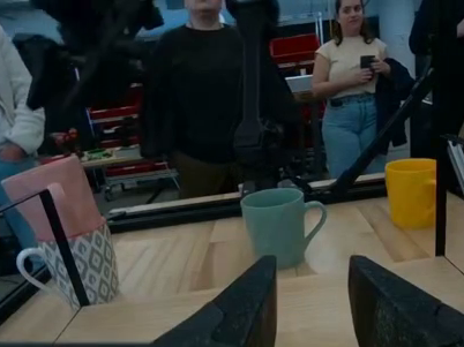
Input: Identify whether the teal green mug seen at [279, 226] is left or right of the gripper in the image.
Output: Relative to the end effector, the teal green mug seen at [279, 226] falls on the left.
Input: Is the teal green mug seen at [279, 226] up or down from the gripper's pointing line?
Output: In the tool frame, the vertical direction toward the teal green mug seen at [279, 226] is down.
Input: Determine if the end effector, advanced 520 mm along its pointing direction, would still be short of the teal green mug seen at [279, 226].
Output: no
